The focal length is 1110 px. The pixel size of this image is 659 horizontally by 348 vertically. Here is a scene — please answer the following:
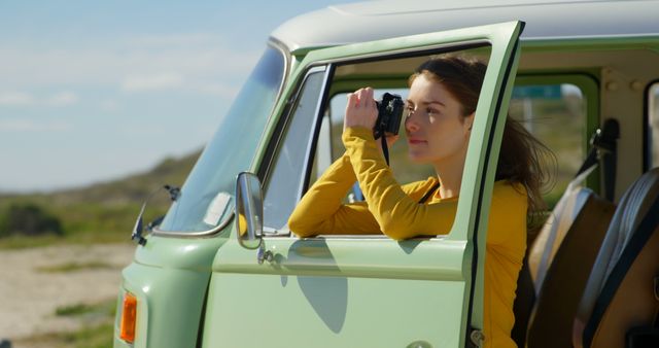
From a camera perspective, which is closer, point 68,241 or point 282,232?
point 282,232

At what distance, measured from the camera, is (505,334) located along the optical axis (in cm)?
333

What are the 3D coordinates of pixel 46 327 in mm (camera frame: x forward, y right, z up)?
(13539, -3435, -1871)

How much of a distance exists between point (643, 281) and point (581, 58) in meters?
1.54

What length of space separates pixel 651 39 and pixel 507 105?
875 mm

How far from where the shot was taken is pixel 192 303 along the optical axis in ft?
12.7

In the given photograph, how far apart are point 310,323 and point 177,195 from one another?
1.44m

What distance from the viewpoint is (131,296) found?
4.24 metres

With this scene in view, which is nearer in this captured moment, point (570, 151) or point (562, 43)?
point (562, 43)

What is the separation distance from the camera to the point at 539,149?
366 centimetres

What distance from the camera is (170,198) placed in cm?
469

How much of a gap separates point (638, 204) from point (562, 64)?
127cm

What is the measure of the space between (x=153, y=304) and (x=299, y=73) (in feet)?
3.20

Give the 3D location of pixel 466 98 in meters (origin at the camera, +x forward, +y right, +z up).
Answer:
(3.45, 0.43, 0.23)

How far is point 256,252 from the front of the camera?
365 centimetres

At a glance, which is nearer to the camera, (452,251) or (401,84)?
(452,251)

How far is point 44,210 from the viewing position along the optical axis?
41.8 m

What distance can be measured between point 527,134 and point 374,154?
0.64 metres

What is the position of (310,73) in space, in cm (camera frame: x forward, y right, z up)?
(393, -7, 35)

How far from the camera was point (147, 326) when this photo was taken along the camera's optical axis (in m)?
3.99

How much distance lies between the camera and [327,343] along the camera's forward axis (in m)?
3.31

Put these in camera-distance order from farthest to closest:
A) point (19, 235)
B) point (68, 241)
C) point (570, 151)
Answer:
point (570, 151) > point (19, 235) > point (68, 241)

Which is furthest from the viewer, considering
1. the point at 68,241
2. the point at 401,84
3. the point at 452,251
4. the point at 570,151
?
the point at 570,151
